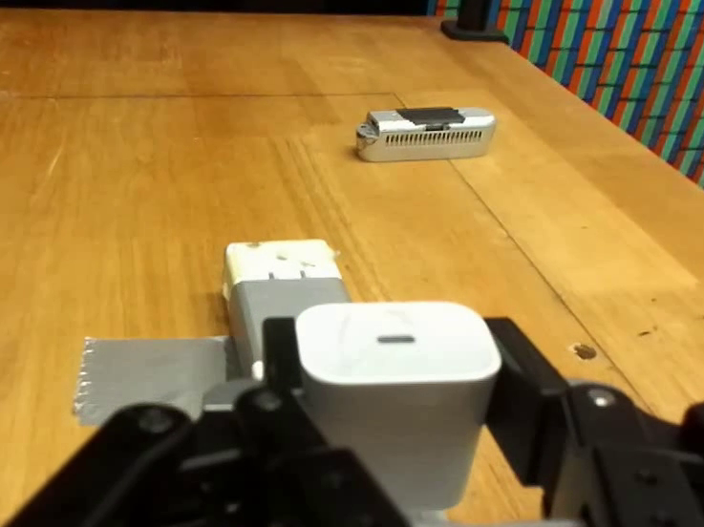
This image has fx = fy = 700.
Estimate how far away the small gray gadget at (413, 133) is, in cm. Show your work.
True size ≈ 8.7 cm
Opposite edges: (356, 136), (493, 131)
Apparent size = √((493 − 356)² + (136 − 131)²) = 137 px
Depth = focal length × true size / apparent size = 700 × 8.7 / 137 = 44.5 cm
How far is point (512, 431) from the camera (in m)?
0.15
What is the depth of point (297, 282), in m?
0.27
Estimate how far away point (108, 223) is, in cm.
35.3
